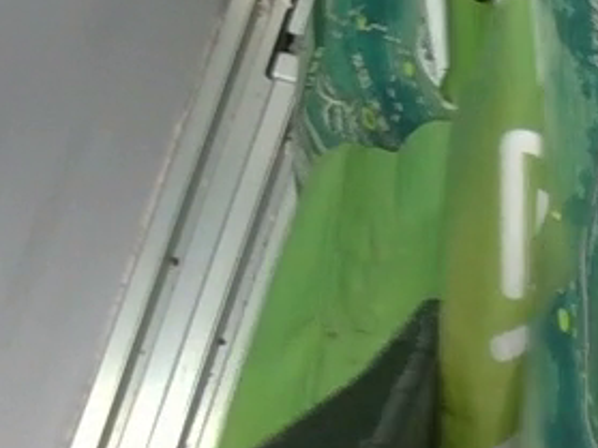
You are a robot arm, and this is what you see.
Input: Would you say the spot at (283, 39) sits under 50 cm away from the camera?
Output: yes
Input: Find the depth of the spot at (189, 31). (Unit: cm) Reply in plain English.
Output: The depth of the spot at (189, 31) is 37.7 cm.
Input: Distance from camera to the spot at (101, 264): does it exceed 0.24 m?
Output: yes
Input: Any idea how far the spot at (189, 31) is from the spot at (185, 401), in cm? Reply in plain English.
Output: The spot at (189, 31) and the spot at (185, 401) sit about 14.0 cm from each other.
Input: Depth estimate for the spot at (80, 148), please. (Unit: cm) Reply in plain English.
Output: From the lens, the spot at (80, 148) is about 33.7 cm away.
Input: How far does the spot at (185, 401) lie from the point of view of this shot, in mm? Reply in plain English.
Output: From where the picture was taken, the spot at (185, 401) is about 342 mm away.
